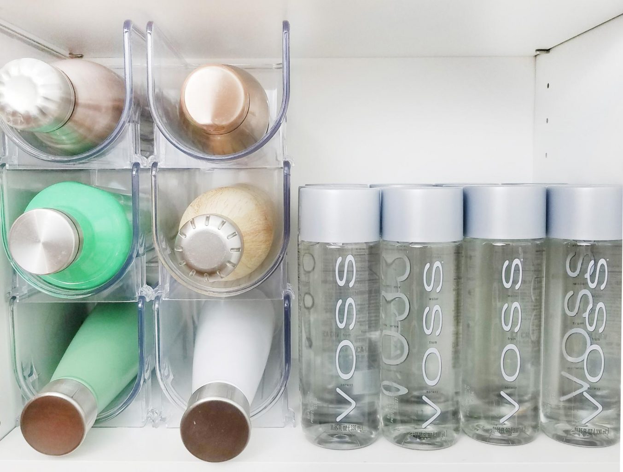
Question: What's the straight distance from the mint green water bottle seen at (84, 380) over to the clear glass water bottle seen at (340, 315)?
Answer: 0.177m

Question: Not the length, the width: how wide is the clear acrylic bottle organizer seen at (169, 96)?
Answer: 0.099m

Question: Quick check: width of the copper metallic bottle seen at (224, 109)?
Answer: 0.062m

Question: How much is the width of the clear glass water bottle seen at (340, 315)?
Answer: 0.052m

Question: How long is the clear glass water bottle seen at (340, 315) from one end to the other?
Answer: 0.174m

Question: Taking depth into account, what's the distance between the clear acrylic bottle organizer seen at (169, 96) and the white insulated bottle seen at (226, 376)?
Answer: 0.203m

